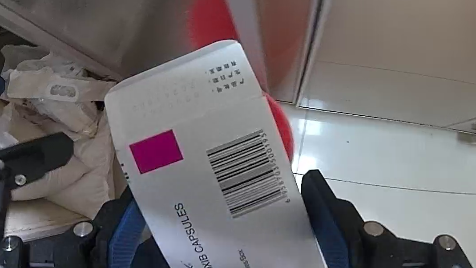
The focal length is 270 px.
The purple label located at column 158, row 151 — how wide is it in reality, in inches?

0.4 inches

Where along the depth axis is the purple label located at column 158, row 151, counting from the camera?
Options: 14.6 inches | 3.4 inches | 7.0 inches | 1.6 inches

3.4 inches

